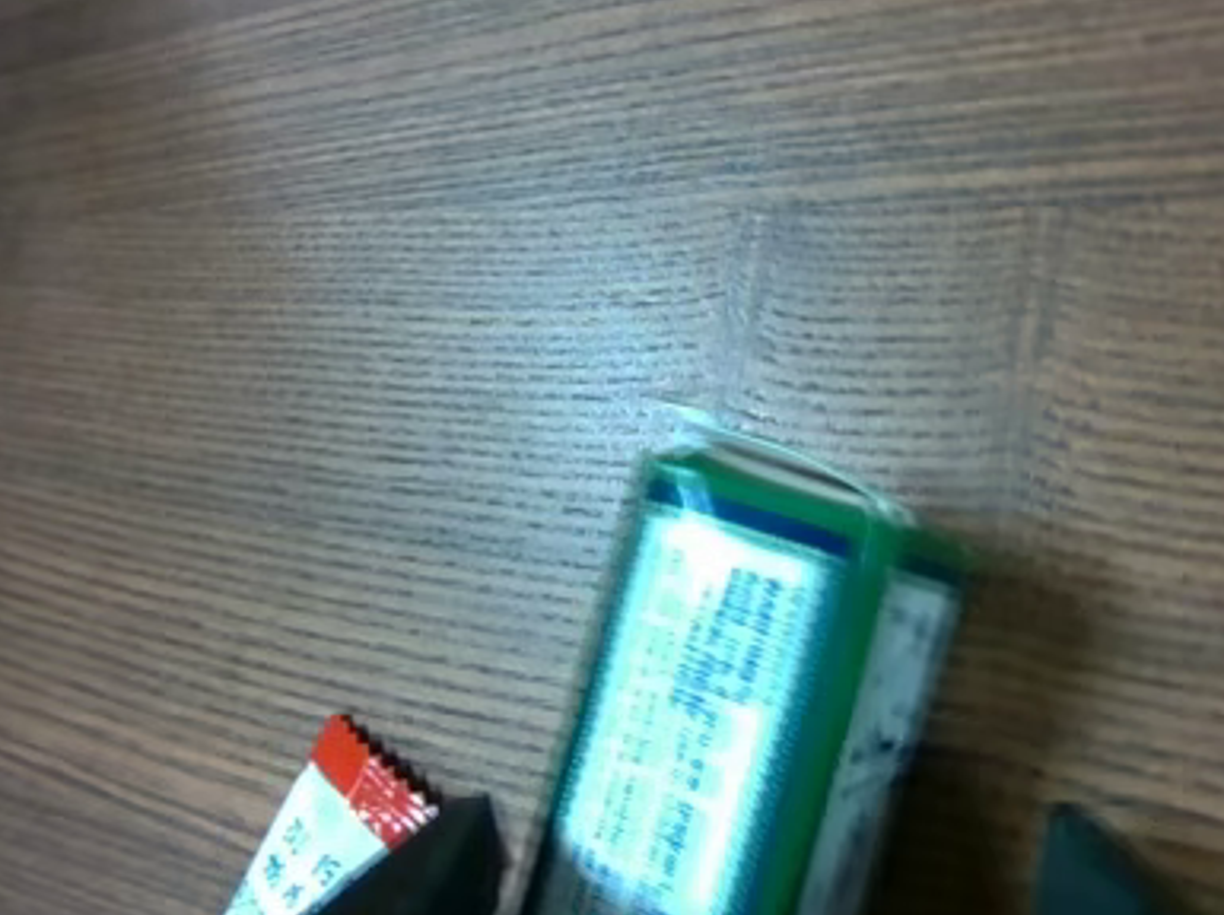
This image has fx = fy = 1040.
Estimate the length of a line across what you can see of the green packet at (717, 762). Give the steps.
Physical size ≈ 2.9 cm
Edge pixels: (577, 725), (890, 809)
Apparent size = √((890 - 577)² + (809 - 725)²) = 324 px
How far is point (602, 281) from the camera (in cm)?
14.2
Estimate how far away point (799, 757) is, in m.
0.08
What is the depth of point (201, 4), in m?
0.19
